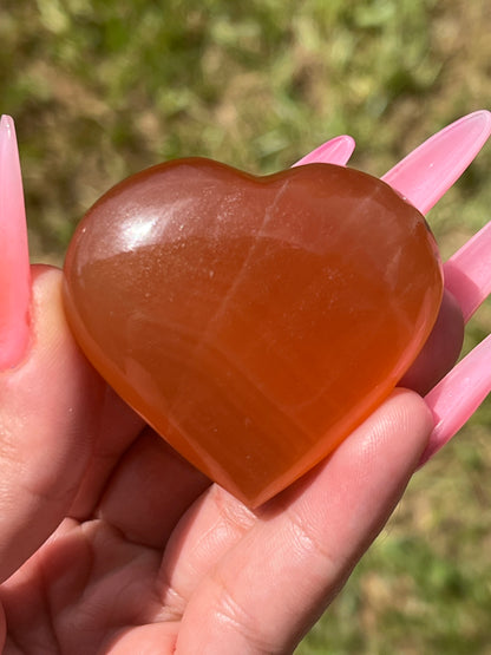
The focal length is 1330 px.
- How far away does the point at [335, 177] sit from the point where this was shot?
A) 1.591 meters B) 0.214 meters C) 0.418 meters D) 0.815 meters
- B
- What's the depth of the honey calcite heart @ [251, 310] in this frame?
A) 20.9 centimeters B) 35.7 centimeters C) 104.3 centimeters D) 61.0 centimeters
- A
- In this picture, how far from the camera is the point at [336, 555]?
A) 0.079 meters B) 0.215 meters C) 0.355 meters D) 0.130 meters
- B
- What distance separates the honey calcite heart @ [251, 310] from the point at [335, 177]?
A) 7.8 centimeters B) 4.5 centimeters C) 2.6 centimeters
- C
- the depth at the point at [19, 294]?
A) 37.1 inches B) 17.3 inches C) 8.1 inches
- C
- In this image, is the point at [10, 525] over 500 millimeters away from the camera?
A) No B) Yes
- A
